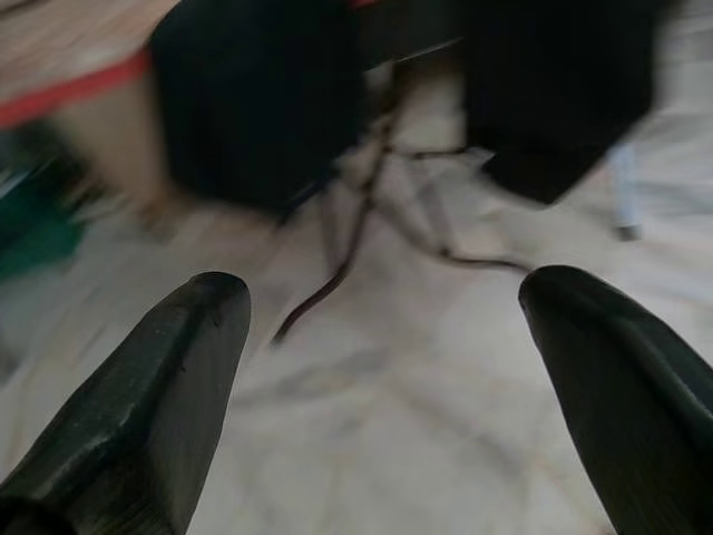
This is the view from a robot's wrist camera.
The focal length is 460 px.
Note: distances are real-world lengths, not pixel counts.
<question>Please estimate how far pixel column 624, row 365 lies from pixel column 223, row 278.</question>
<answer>74 millimetres</answer>
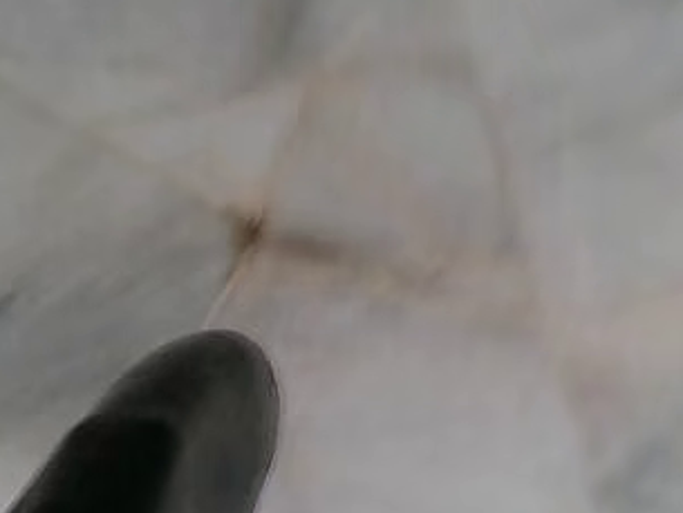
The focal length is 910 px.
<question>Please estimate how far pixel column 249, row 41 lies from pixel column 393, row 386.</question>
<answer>318 millimetres</answer>
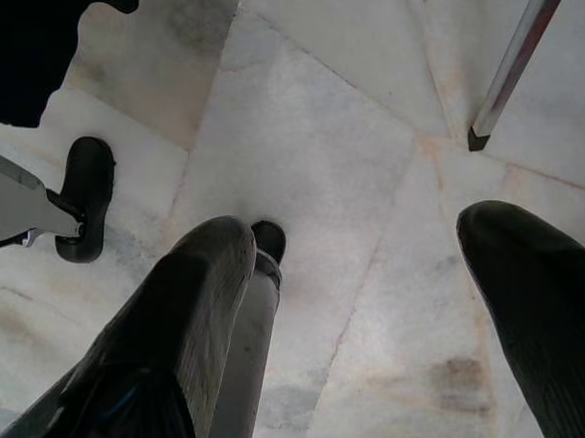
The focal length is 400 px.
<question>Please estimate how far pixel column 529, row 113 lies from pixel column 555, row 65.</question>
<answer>80 millimetres</answer>
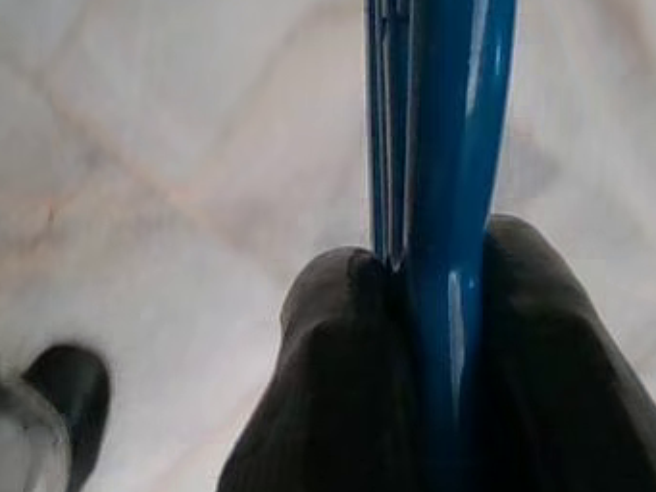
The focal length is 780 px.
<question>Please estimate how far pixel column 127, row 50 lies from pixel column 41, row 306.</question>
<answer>216 millimetres</answer>
